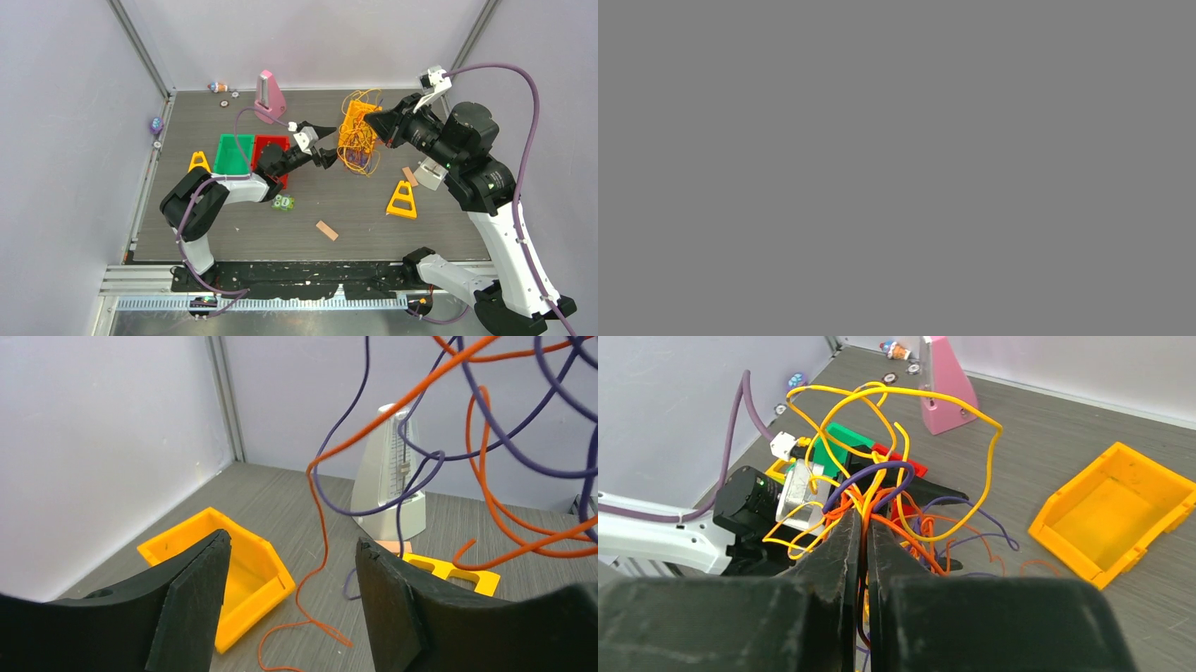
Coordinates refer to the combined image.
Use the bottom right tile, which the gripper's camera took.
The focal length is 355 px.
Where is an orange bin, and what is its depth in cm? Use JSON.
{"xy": [1111, 509], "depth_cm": 53.6}
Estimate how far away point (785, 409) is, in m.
0.929
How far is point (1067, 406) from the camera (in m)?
0.664
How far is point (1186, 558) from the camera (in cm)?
47.4
